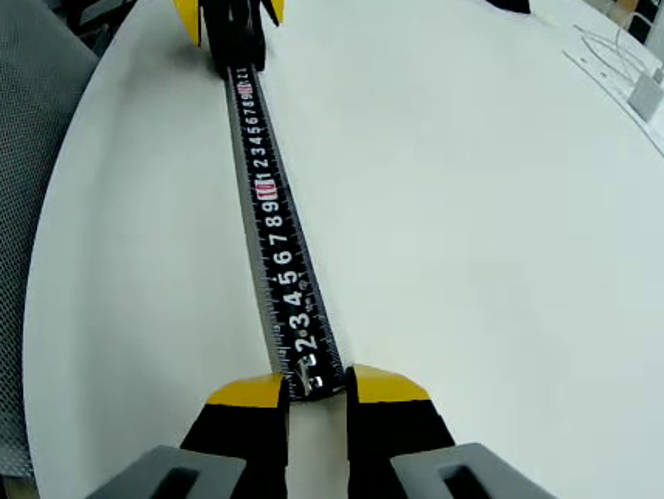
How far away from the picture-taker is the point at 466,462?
0.06m

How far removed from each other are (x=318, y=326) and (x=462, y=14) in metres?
0.42

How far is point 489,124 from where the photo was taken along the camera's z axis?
212 mm

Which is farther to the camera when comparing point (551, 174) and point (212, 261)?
point (551, 174)

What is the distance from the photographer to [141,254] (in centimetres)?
15.8

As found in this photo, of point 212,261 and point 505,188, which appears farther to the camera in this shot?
point 505,188

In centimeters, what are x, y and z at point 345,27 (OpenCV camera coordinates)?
(1.8, -22.7, 28.3)

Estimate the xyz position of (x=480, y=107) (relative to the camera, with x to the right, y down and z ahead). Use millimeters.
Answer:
(118, -107, 221)

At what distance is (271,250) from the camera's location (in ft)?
0.48

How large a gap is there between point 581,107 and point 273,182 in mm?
312

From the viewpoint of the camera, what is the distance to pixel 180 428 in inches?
4.66

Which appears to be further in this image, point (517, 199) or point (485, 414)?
point (517, 199)

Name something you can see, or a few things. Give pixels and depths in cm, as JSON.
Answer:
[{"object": "case", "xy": [226, 37], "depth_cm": 20.2}, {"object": "blade", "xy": [273, 244], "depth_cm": 15.0}]

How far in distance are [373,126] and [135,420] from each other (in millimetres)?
219

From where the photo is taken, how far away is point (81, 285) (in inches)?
5.77

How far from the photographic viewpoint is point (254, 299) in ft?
0.49

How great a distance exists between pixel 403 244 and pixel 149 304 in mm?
132

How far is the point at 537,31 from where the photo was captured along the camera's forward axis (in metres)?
0.33
